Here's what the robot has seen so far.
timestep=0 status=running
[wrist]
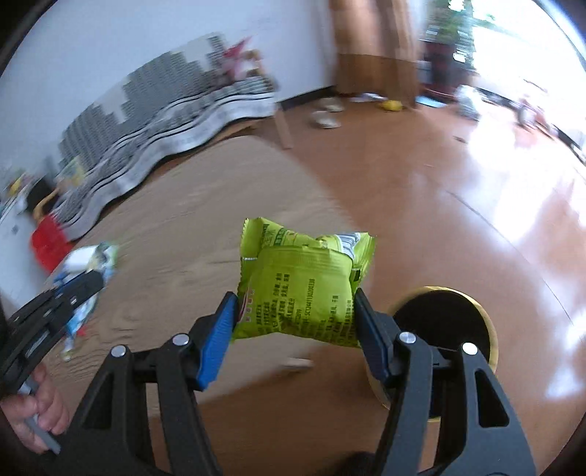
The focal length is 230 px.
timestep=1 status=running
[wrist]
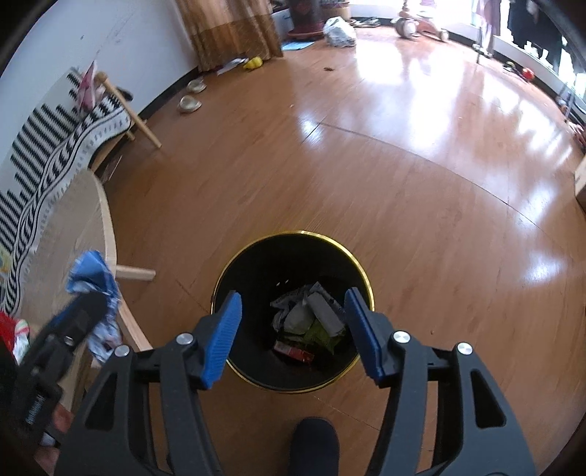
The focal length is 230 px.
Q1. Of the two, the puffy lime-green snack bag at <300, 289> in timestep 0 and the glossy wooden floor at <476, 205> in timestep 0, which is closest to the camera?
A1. The puffy lime-green snack bag.

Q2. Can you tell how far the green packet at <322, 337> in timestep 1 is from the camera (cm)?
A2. About 44.6cm.

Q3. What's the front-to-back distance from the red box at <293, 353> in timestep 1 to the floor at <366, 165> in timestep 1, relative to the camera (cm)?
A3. About 25.2cm.

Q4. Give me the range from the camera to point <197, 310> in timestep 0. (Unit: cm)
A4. About 22.5cm.

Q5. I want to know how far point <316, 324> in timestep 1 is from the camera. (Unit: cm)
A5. About 46.5cm.

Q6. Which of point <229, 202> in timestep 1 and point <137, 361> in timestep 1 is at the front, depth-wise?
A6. Point <137, 361> in timestep 1.

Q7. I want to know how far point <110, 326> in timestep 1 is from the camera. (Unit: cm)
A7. About 8.9cm.

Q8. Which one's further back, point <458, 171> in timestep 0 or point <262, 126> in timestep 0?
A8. Point <262, 126> in timestep 0.

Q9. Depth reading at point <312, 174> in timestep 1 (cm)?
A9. About 70.9cm.

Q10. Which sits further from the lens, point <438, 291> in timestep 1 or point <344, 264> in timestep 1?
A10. Point <438, 291> in timestep 1.

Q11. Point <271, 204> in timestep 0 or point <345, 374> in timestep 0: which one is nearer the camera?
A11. Point <271, 204> in timestep 0.

